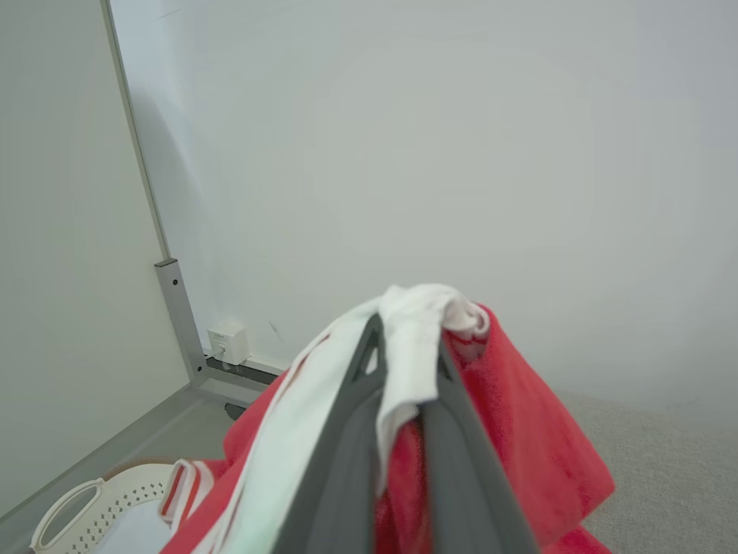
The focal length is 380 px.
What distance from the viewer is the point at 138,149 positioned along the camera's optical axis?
0.734m

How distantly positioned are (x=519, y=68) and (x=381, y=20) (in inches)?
8.78

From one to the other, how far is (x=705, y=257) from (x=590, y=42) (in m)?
0.320

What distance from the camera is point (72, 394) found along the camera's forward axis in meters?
0.666

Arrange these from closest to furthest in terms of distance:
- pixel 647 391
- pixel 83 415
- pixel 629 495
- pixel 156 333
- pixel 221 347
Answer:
pixel 629 495 → pixel 647 391 → pixel 83 415 → pixel 156 333 → pixel 221 347

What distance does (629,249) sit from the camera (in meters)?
0.512

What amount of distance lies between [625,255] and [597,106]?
208 mm

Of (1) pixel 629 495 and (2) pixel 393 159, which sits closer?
(1) pixel 629 495

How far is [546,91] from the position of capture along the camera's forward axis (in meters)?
0.506

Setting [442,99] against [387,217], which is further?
[387,217]

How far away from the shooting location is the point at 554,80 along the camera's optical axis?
1.636 ft

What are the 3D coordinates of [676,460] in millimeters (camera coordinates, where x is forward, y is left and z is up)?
(279, -250, -149)

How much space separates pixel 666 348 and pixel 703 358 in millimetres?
49

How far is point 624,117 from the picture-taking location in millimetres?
472

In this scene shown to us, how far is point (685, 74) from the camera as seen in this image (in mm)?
431

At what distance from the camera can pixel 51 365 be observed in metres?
0.631

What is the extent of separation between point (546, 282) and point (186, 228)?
79.7 centimetres

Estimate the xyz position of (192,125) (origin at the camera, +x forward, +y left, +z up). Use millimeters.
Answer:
(812, 365, 315)

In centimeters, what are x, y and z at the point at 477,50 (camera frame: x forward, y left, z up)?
(53.2, -15.2, 31.9)

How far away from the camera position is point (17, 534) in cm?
60.0

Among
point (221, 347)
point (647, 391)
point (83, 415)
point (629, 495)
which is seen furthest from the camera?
point (221, 347)

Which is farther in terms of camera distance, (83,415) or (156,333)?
(156,333)

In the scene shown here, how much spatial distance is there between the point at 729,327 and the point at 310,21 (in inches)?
30.88
